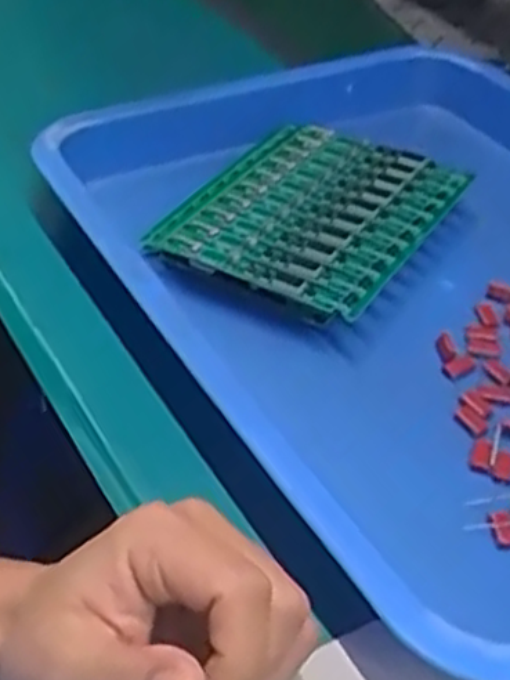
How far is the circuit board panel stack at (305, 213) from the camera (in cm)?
53.5
